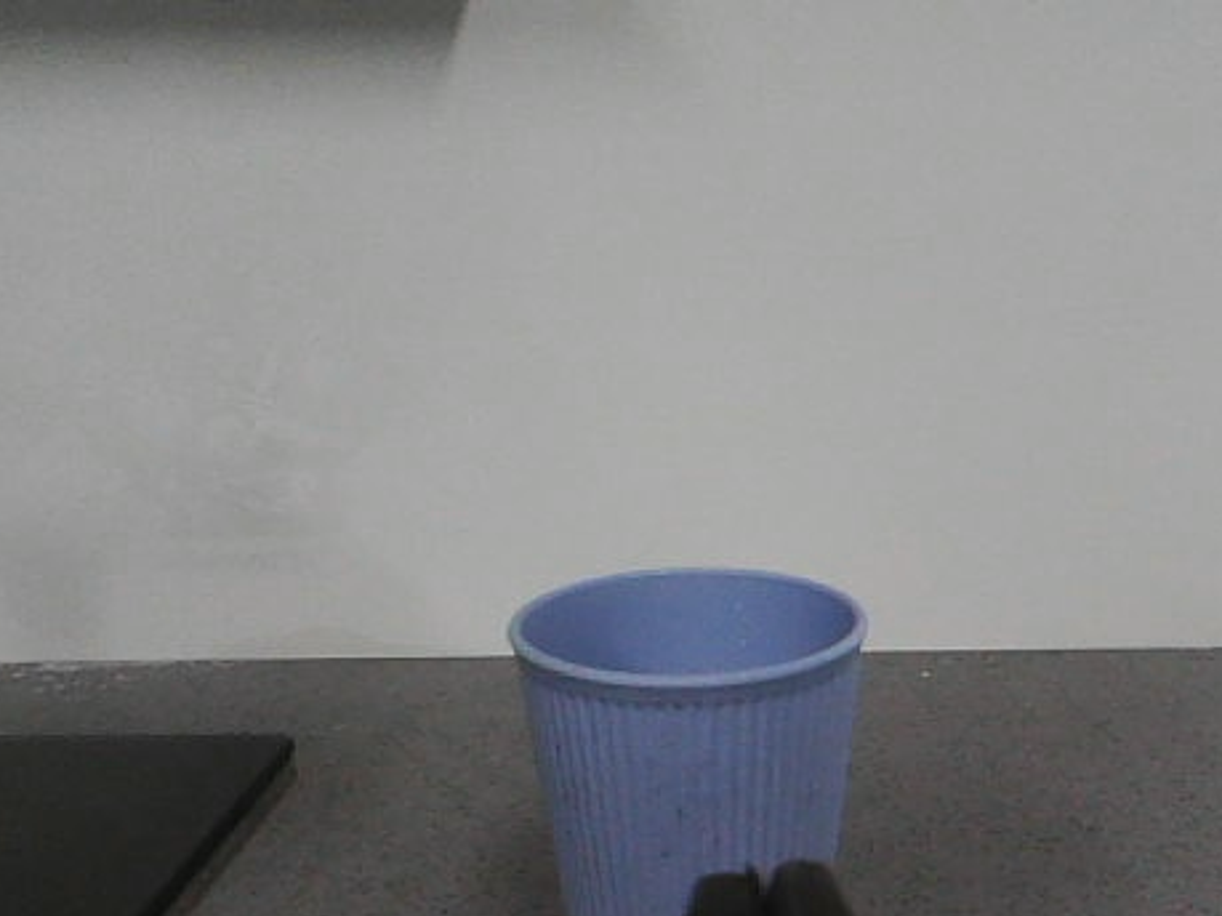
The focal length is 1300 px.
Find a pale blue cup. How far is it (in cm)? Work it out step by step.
Pixel: (685, 786)
Opposite edges: (552, 821), (849, 761)
Span in the image = sqrt((849 - 552)**2 + (821 - 761)**2) = 303 px
Real span ~ 6.7 cm
Depth = focal length * real span / span in the image = 1300 * 6.7 / 303 = 28.7 cm
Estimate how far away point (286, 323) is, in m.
0.544
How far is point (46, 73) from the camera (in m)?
0.514
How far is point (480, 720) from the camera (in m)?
0.511
